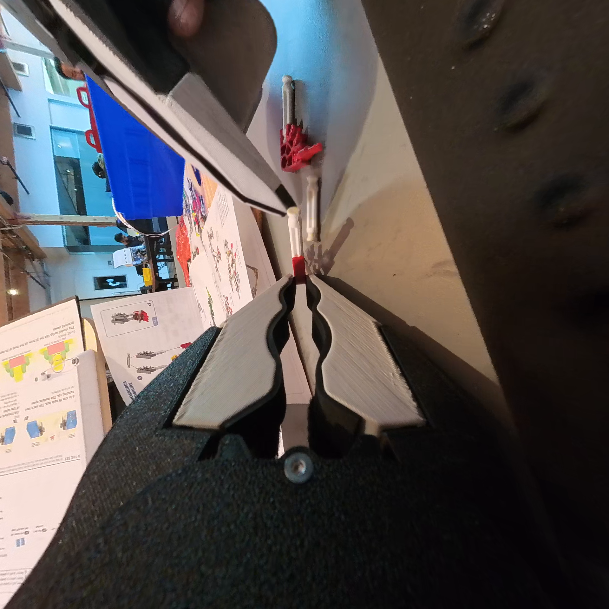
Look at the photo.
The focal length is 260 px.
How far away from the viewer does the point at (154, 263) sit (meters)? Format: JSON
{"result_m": 3.979}
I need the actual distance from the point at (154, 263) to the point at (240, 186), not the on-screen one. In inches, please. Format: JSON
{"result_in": 178.5}
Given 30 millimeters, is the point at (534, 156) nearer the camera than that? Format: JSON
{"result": false}
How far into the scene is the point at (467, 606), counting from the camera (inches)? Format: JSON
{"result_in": 1.4}
